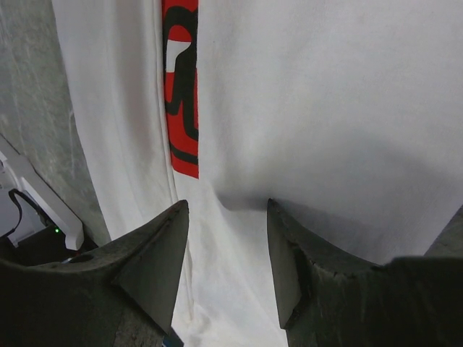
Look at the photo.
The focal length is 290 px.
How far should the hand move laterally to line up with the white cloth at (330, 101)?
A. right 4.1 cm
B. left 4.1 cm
A
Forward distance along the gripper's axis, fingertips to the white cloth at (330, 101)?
0.9 cm
